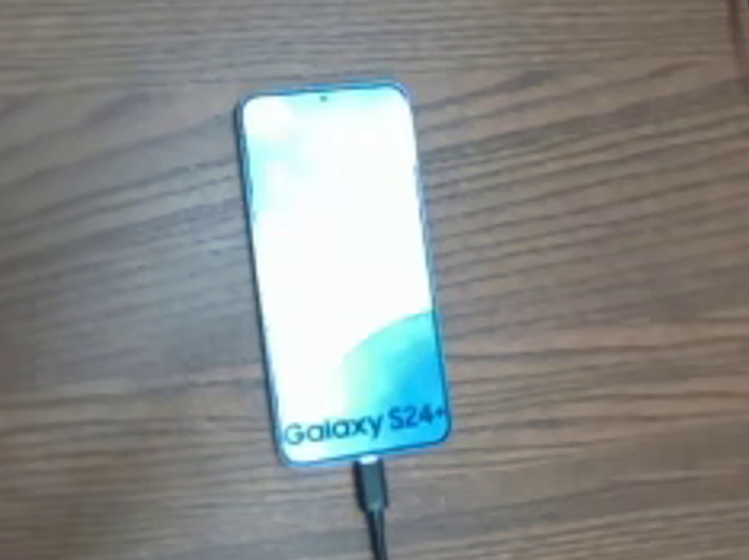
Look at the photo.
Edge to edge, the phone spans three inches.
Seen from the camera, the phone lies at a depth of eighteen inches.
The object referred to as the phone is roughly six inches long.
